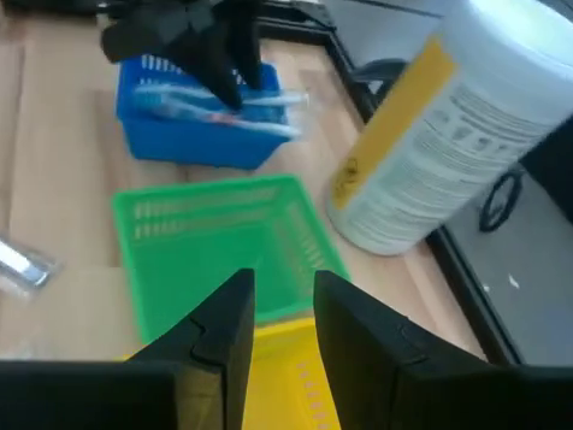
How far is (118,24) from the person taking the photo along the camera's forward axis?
229mm

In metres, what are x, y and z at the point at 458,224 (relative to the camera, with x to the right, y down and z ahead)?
(0.750, 0.043, 1.775)

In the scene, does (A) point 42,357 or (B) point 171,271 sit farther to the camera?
(B) point 171,271

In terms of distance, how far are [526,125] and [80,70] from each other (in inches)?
15.76

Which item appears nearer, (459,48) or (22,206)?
(459,48)

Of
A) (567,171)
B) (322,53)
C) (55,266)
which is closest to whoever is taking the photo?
(55,266)

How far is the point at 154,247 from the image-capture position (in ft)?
1.009

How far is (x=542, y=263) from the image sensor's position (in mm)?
1826

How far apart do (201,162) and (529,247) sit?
6.279 feet

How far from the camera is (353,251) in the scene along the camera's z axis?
38.3 centimetres

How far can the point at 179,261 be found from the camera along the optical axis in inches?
12.16

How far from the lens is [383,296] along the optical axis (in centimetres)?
36.5

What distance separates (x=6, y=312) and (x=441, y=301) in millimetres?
365

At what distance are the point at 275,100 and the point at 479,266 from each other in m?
1.566

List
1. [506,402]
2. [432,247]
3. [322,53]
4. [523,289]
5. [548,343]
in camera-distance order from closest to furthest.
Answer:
[506,402], [432,247], [322,53], [548,343], [523,289]

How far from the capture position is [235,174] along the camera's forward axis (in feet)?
1.265

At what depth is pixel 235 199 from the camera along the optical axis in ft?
1.047

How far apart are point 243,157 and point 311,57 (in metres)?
0.263

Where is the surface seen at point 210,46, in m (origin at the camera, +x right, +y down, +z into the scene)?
(-0.055, -0.121, 0.275)

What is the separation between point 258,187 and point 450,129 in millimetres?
147

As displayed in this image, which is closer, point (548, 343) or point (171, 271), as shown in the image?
point (171, 271)

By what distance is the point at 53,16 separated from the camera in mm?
418

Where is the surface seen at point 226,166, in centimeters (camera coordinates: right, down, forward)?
(-6.0, -4.8, 38.5)
